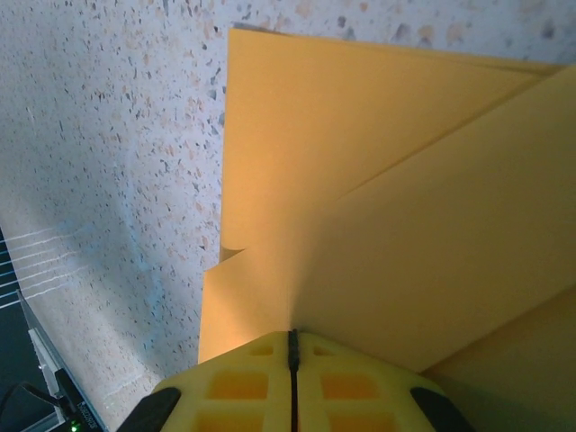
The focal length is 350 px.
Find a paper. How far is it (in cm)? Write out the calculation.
Location: (456, 240)
Edge pixels: (369, 182), (462, 346)
Size in pixels = √((462 − 369)² + (346 − 182)²) = 189 px
Real size ≈ 3.3 cm
Depth = focal length × real size / size in pixels = 350 × 3.3 / 189 = 6.1 cm
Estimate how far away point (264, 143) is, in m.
0.081
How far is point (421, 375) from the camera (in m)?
0.067
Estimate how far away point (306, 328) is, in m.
0.087
